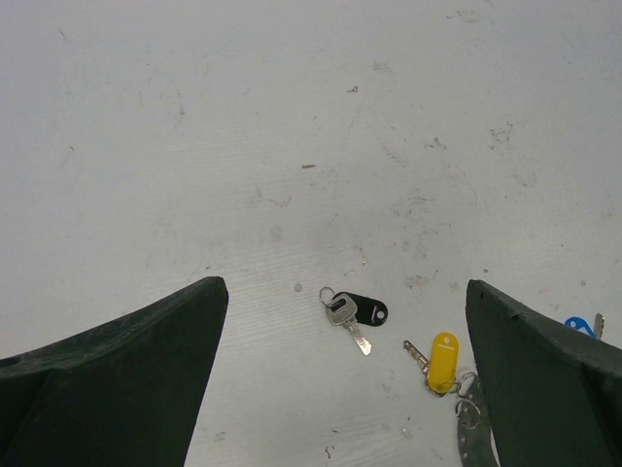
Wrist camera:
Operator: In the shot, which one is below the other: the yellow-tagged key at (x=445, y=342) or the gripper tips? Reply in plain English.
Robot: In the shot, the yellow-tagged key at (x=445, y=342) is below the gripper tips.
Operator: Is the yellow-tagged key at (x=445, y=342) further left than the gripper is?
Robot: no
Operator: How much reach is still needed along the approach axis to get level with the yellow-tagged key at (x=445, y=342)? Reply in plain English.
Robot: Counting only the direction the gripper points, the yellow-tagged key at (x=445, y=342) is ahead of the jaw tips by 7.6 centimeters.
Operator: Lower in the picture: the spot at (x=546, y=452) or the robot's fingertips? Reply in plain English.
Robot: In the picture, the spot at (x=546, y=452) appears lower than the robot's fingertips.
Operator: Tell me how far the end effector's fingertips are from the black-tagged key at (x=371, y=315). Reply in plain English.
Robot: From the fingertips, the distance to the black-tagged key at (x=371, y=315) comes to 20.9 centimeters.
